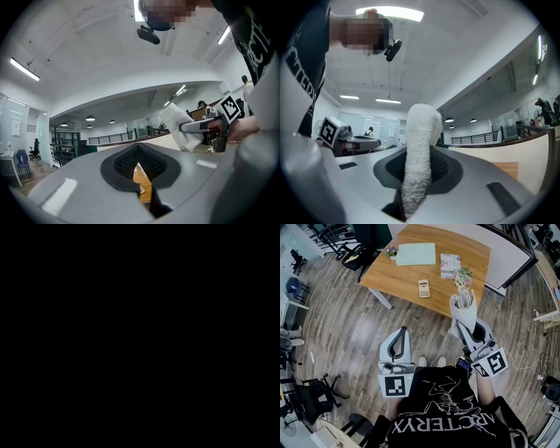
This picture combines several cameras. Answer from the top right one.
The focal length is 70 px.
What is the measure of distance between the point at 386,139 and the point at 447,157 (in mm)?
3887

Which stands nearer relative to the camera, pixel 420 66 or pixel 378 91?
pixel 420 66

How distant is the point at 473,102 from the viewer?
11.410ft

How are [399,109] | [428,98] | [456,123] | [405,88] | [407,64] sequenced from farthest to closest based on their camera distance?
1. [456,123]
2. [399,109]
3. [405,88]
4. [428,98]
5. [407,64]

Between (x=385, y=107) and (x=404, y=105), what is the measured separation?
115.3cm

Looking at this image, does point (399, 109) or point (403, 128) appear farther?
point (403, 128)

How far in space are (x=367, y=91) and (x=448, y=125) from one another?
7890 millimetres

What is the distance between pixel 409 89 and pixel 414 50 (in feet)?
6.086

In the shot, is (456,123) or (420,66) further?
(456,123)

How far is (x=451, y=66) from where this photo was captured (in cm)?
153.9

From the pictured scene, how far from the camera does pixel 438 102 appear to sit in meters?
2.053

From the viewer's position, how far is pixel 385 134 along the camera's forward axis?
10.667 feet

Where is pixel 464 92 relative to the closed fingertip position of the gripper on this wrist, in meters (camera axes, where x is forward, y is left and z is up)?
(1.158, -0.980, 0.468)

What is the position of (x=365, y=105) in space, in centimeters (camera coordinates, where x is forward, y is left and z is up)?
(322.1, 325.9, 31.4)

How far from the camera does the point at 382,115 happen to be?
345.8 cm

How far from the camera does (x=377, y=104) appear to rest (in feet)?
11.560

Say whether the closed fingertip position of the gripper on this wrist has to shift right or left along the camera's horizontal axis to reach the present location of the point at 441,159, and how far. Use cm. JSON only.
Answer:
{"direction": "right", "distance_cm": 3.3}

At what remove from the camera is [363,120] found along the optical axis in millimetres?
3001

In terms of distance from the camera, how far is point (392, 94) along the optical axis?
11.705 ft

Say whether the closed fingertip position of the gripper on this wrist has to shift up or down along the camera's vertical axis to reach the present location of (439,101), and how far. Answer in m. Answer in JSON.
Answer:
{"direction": "up", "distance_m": 0.368}

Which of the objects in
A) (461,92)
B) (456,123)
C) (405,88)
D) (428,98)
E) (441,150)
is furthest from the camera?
(456,123)

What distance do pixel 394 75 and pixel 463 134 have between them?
7499 millimetres

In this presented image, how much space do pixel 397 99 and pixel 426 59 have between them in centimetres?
282.2

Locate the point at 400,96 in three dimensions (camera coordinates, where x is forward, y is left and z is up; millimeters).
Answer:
(3767, 1179, 859)

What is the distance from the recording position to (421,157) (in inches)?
3.25

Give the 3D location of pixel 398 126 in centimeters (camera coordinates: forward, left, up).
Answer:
(362.7, 126.7, -87.3)

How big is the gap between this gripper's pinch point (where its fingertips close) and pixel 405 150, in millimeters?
24
